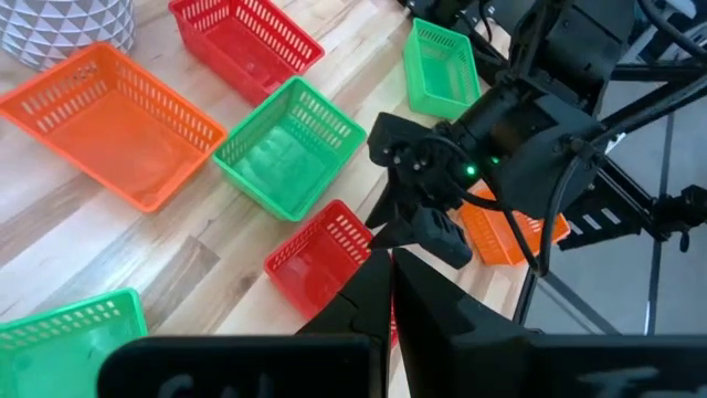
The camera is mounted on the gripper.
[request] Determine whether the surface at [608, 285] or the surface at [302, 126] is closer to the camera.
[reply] The surface at [302, 126].
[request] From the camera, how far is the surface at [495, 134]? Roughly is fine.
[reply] 278 millimeters.
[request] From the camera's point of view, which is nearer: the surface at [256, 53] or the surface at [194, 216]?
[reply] The surface at [194, 216].
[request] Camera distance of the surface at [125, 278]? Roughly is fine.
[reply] 336 millimeters.
